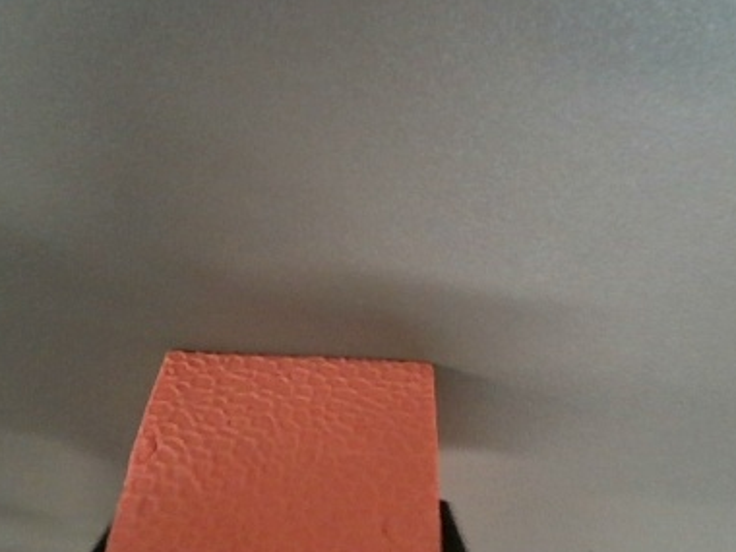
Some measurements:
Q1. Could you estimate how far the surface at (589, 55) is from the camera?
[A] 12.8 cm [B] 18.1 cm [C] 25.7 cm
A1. A

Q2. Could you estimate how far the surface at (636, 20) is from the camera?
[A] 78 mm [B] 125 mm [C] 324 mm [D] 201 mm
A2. B

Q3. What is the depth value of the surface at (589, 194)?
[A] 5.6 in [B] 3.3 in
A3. A

